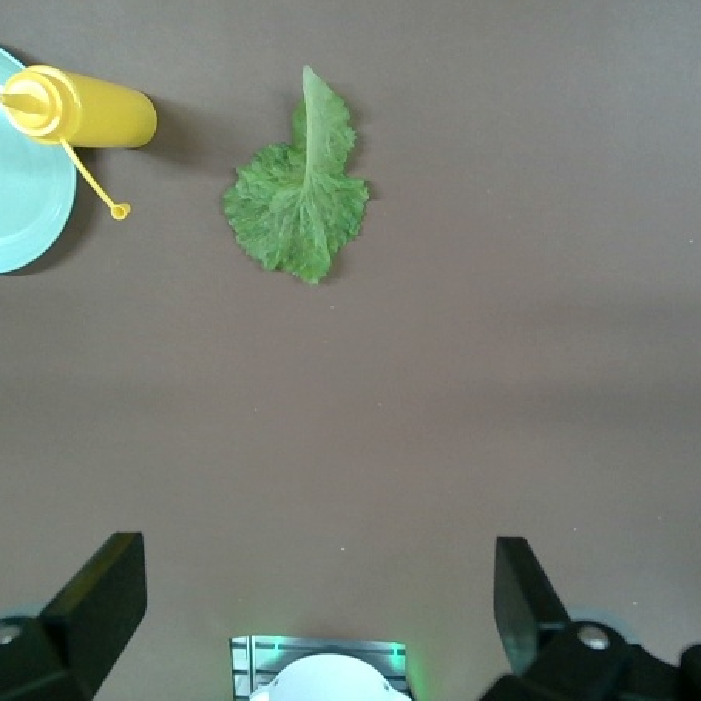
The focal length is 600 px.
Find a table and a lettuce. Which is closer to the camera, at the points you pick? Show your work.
Table: at (315, 601), depth ≈ 65.1 cm
Lettuce: at (298, 190), depth ≈ 50.2 cm
Comparison: 50.2 < 65.1
Answer: lettuce
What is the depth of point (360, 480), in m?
0.604
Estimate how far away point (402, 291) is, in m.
0.544
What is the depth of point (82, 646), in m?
0.117
